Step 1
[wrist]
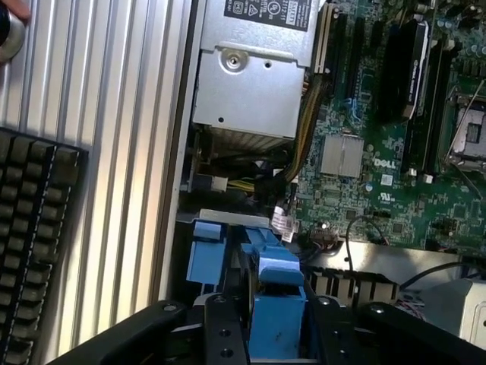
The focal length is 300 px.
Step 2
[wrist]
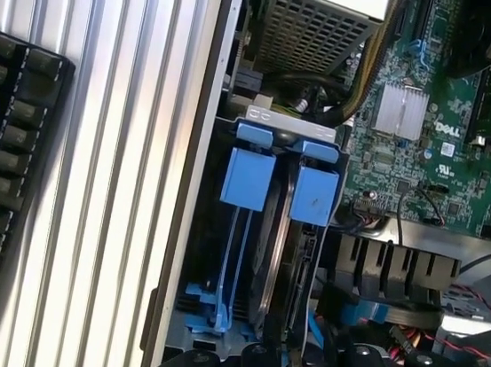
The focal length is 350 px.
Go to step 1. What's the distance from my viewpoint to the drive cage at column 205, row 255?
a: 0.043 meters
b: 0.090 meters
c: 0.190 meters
c
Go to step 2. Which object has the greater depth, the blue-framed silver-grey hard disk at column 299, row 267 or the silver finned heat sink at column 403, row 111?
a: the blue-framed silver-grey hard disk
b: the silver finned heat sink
b
